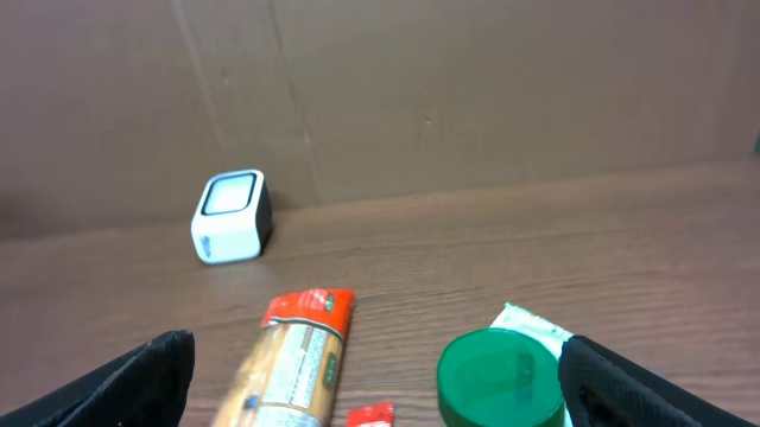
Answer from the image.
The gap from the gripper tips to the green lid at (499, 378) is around 0.126 metres.
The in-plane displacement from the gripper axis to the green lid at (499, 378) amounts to 0.062 metres right and 0.086 metres down.
